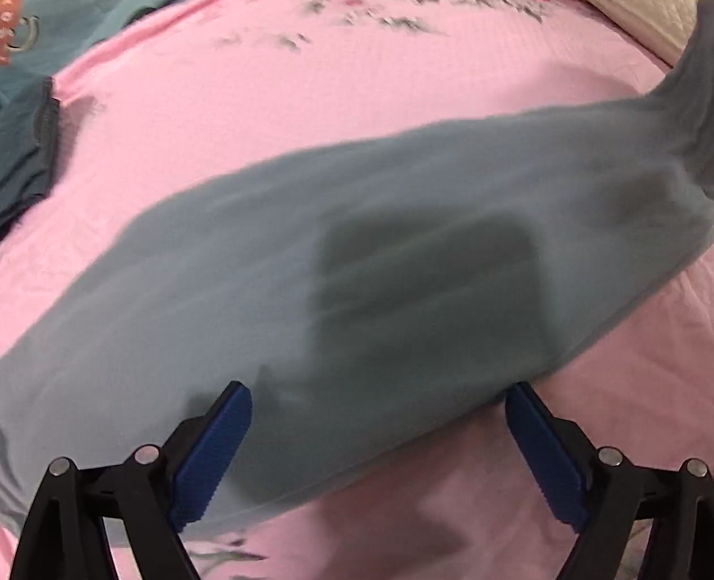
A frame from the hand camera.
At which pixel can you see the pink bed sheet, and how far away, in centimetres? Answer "NOT_FOUND" if you can't see it.

(319, 99), 21.1 cm

How far is the spot at pixel (571, 546) away from the spot at pixel (433, 148)?

around 19.4 cm

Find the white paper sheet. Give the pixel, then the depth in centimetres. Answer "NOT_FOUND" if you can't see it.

NOT_FOUND

